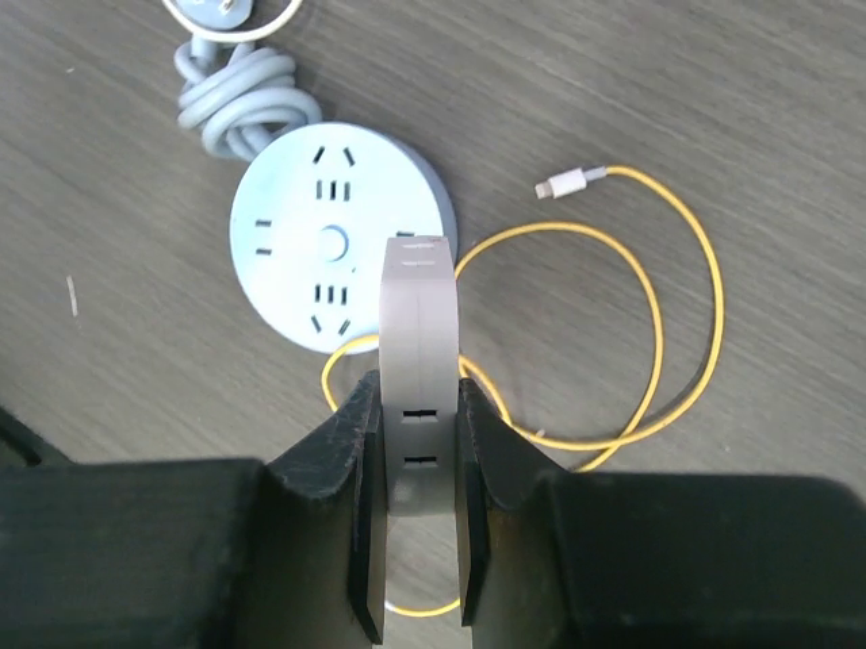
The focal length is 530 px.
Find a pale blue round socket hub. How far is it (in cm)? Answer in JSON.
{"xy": [334, 188], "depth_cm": 22.3}
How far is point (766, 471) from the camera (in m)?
0.230
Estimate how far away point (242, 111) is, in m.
0.211
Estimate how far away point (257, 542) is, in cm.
3.7
